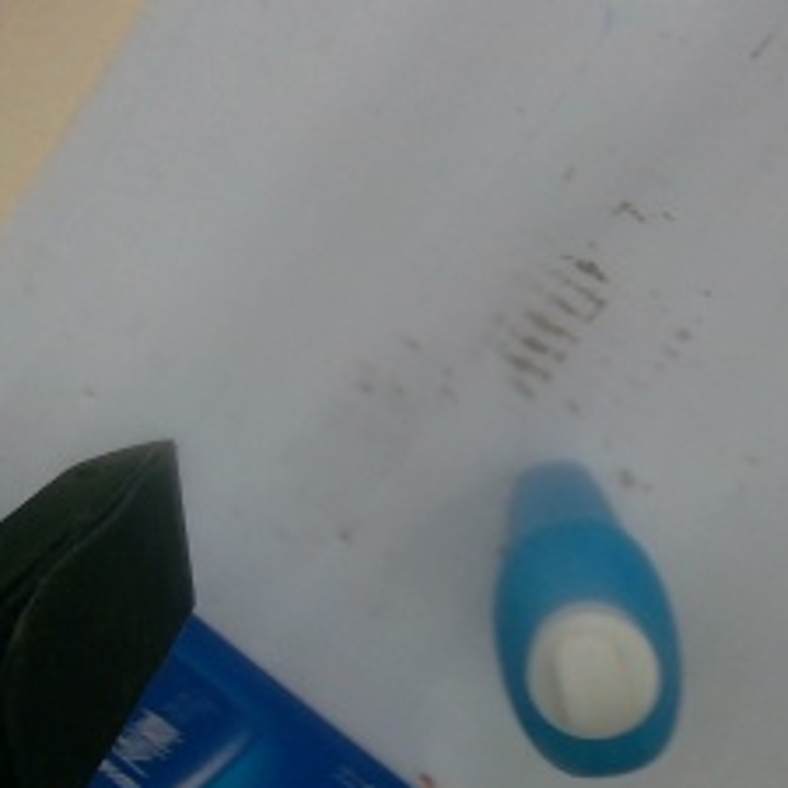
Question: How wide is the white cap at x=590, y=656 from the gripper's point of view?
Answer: 3.4 cm.

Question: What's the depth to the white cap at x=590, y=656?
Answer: 19.6 cm.

